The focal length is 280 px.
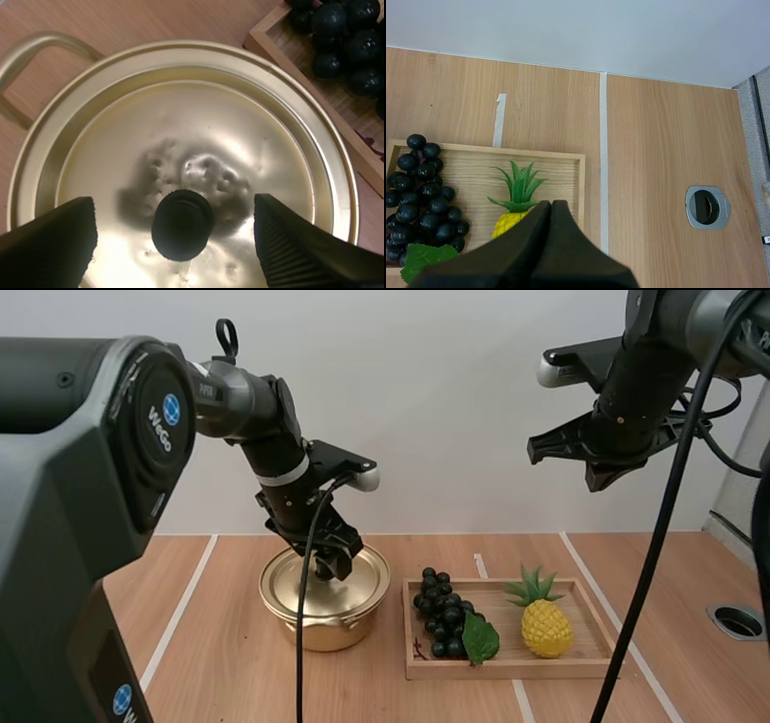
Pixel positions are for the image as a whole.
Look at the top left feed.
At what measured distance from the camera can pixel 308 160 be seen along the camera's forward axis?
140mm

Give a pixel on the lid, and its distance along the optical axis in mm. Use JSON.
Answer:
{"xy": [188, 127], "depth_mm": 140}

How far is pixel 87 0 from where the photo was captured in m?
0.217

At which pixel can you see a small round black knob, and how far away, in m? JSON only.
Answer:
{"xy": [181, 224], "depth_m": 0.113}

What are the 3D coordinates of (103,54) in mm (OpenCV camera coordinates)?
(-68, -68, 217)

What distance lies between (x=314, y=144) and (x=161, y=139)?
7.6 cm

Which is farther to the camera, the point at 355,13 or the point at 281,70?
the point at 355,13

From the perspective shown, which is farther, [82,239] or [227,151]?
[227,151]

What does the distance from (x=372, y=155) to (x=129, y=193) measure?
161 millimetres

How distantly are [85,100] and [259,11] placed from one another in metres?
0.151

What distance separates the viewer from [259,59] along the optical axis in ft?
0.445

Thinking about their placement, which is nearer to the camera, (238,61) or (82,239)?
(82,239)

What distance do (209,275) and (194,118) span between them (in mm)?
78

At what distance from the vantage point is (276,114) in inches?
5.56

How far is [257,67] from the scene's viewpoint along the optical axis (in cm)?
13.7

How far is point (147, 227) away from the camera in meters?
0.138

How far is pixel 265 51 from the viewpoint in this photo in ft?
0.620

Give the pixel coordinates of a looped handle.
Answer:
[14, 76]

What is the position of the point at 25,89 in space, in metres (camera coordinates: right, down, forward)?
(-0.127, -0.042, 0.219)

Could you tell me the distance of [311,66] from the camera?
7.33 inches
